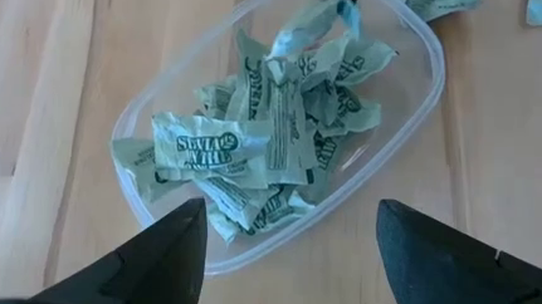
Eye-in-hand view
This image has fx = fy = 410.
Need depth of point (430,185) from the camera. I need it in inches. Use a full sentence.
Point (430,185) sits 7.7 inches from the camera.
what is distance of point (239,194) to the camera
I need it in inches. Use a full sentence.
Judging by eye, point (239,194) is 7.2 inches from the camera.
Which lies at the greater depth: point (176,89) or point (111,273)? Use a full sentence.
When point (176,89) and point (111,273) are compared by camera distance, the farther is point (176,89).
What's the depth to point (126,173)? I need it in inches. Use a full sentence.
Judging by eye, point (126,173) is 6.9 inches from the camera.
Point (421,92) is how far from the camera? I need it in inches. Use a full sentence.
The camera is separated from point (421,92) by 8.2 inches.
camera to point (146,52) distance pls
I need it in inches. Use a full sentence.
Measured from the camera, point (146,52) is 9.8 inches away.
